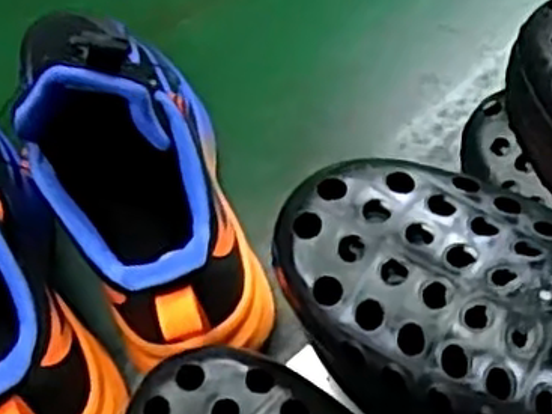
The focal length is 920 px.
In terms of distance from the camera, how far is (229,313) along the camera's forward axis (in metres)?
0.459

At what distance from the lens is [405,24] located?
2.035 ft

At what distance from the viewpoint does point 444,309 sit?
278 mm

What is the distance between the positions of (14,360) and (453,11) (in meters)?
0.374

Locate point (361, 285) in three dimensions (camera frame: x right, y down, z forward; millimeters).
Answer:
(27, 25, 289)

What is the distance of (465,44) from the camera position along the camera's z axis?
605 millimetres

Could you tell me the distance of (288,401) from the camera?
0.994 feet

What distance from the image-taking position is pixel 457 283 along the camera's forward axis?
0.924 feet

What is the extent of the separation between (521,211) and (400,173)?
43 millimetres

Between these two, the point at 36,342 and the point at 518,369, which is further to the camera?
the point at 36,342

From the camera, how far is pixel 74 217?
444 millimetres

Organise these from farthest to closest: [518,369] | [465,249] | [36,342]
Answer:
[36,342], [465,249], [518,369]

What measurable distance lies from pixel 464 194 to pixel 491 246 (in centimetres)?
2.5

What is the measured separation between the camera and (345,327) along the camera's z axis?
0.291 meters

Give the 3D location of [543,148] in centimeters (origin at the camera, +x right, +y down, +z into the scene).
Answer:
(12.3, -2.7, 41.3)

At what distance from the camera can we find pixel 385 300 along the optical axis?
28.5cm

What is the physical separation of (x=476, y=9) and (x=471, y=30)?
18 millimetres

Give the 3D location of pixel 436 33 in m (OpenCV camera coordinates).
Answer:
(0.108, -0.117, 0.614)

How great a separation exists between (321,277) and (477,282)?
0.050m

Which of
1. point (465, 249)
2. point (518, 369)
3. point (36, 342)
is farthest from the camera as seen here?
point (36, 342)

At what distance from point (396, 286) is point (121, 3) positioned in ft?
3.538

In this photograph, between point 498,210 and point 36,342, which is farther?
point 36,342
